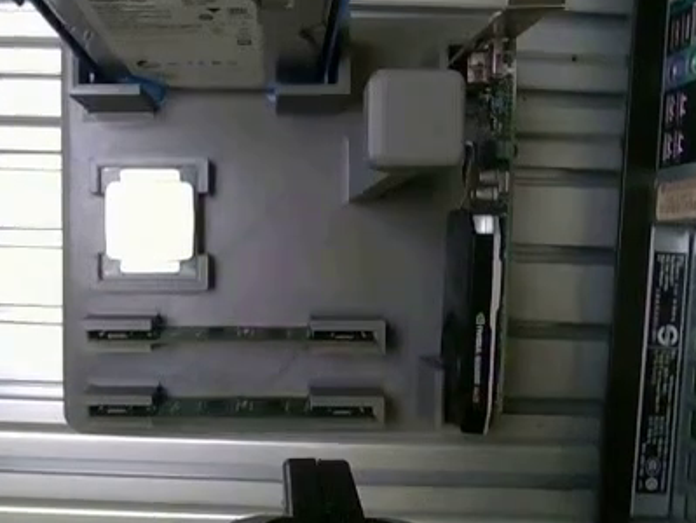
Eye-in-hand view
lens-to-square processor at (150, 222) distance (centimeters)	32
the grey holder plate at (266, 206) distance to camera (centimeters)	34
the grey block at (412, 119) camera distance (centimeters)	21
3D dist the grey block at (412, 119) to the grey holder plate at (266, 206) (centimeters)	15
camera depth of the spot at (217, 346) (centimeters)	34
